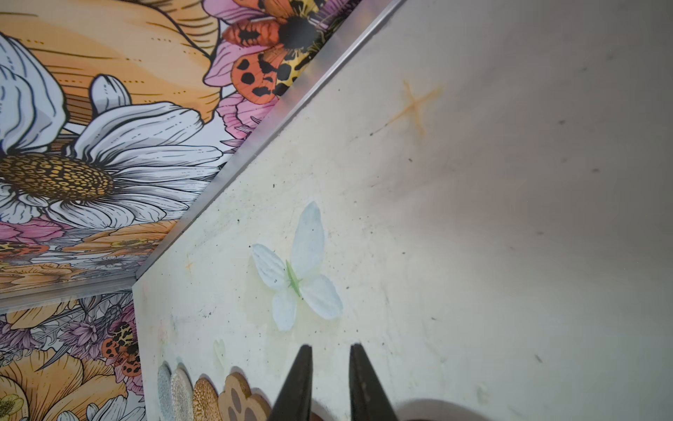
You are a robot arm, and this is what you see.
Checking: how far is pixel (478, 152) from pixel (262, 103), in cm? Roughly 20.0 cm in a straight line.
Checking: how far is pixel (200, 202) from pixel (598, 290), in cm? Roughly 40.1 cm in a straight line.
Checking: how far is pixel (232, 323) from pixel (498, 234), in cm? Roughly 27.9 cm in a straight line.
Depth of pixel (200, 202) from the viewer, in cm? That's 35.5 cm.
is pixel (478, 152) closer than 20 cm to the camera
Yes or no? yes
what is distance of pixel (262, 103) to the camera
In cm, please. 23.2 cm from the camera.
